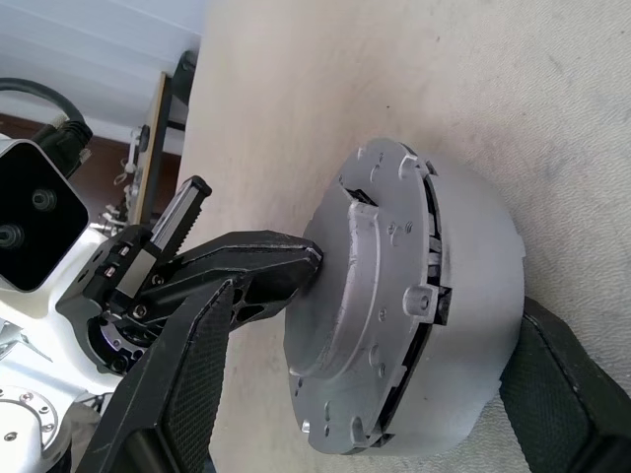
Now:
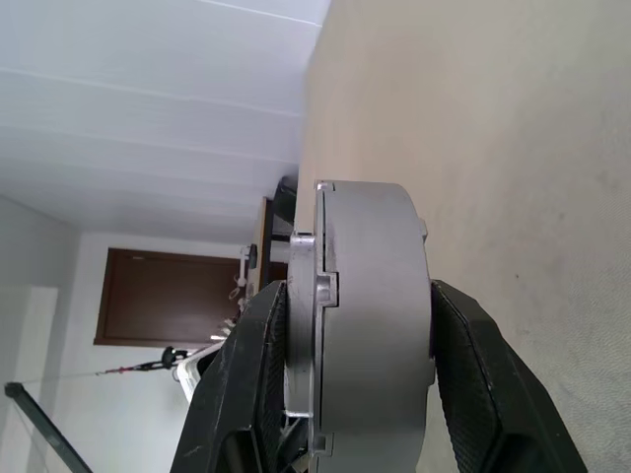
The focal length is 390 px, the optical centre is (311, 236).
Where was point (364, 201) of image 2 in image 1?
moved
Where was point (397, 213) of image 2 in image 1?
moved
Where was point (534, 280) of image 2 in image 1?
[409, 114]
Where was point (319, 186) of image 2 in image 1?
moved
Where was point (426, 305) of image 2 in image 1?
on the gripper
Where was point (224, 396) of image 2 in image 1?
on the gripper
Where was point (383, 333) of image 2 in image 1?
moved
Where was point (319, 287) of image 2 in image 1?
moved
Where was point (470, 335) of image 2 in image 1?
on the gripper
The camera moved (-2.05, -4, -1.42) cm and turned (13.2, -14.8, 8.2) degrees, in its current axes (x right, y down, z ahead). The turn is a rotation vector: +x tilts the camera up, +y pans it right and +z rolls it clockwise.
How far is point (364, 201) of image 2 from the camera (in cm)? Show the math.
Match in image 1: it moved, so can't triangulate
Depth by eye ≈ 9.8 cm
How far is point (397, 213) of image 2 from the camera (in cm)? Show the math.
Match in image 1: it moved, so can't triangulate
Depth by eye ≈ 9.6 cm
